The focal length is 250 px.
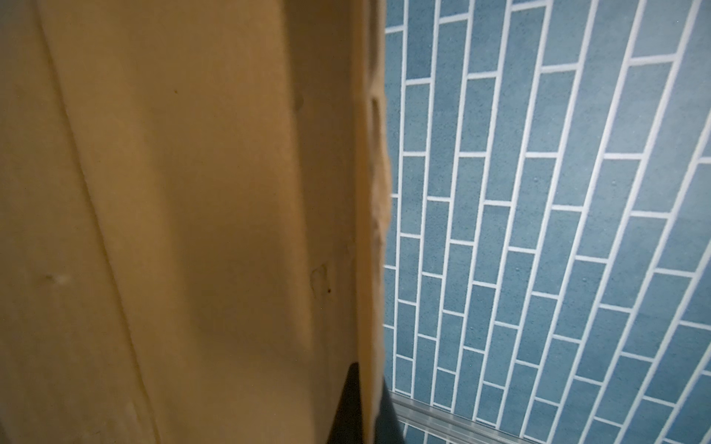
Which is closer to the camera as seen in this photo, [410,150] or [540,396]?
[410,150]

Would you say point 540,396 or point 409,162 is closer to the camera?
point 409,162

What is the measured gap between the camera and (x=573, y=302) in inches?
14.38

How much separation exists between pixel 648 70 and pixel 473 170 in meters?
0.19

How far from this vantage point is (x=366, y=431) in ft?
0.21

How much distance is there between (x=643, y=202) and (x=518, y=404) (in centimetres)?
36.2

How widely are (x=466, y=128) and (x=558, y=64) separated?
113 millimetres

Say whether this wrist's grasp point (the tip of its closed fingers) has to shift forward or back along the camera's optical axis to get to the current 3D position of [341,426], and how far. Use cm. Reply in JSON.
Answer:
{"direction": "back", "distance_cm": 2.9}

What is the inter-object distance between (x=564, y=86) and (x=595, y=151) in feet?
0.28

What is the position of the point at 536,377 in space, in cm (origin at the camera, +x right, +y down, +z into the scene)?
(29.4, 22.8, 42.2)

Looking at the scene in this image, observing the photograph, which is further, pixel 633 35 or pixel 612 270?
pixel 612 270

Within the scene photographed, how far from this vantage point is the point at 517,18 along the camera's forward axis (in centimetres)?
29.7

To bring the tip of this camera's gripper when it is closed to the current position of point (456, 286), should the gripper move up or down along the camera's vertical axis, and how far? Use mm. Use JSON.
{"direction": "down", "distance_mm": 36}

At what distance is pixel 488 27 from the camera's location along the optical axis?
1.017ft

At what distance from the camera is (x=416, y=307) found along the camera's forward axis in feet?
1.54

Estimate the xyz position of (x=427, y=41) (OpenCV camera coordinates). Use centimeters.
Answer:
(8.9, -24.2, 33.9)

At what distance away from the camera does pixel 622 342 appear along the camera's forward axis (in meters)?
0.36

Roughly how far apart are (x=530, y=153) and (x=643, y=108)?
4.31 inches

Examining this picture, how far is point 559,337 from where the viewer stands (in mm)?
388

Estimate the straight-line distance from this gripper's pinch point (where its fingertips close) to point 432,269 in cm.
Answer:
36.1

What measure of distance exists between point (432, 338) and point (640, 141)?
391 millimetres

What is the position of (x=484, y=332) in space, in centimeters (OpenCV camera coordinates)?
(21.2, 16.1, 43.3)

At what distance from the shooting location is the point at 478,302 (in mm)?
420

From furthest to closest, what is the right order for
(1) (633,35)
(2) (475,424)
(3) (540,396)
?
(2) (475,424)
(3) (540,396)
(1) (633,35)

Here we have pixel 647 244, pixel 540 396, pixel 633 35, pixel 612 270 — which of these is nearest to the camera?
pixel 633 35

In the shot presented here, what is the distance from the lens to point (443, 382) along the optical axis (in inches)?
19.64

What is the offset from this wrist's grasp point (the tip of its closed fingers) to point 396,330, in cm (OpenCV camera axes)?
(7.1, 13.5, 40.9)
